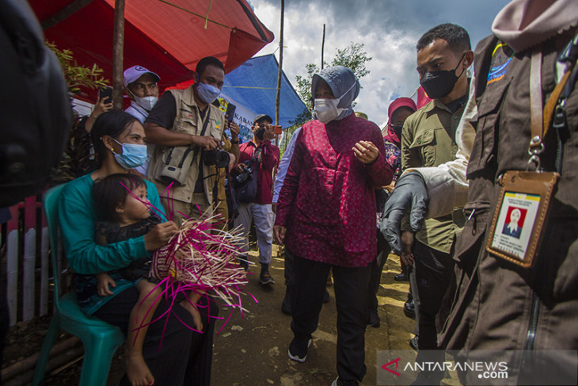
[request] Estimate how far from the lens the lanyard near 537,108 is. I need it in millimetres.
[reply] 471 millimetres
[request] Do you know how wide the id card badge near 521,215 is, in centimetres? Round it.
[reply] 7 centimetres
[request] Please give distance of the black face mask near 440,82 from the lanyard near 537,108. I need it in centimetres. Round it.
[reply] 53 centimetres
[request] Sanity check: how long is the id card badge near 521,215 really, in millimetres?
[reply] 132 millimetres
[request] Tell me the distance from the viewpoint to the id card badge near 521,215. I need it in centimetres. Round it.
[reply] 47 centimetres
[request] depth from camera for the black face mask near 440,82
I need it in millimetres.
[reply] 957 millimetres
